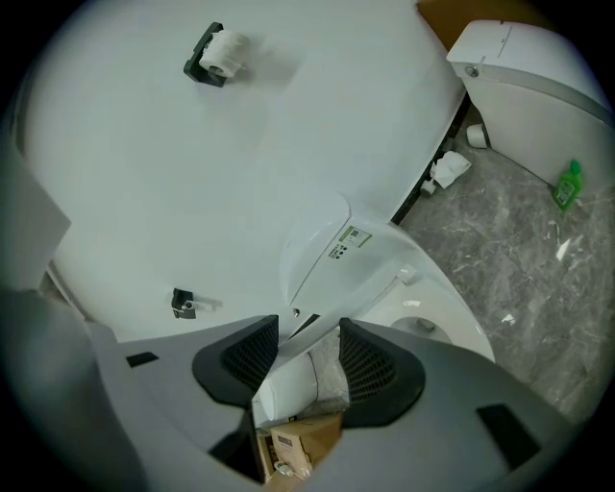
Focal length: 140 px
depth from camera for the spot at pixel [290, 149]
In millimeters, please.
about 427 millimeters
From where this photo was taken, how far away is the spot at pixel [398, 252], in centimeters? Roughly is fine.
about 36 centimeters
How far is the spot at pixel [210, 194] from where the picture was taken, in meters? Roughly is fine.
about 0.44 meters
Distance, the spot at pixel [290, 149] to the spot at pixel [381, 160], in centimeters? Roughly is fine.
about 38 centimeters
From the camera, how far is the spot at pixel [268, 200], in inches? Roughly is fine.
about 20 inches
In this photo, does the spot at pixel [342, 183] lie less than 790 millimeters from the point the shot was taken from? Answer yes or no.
yes
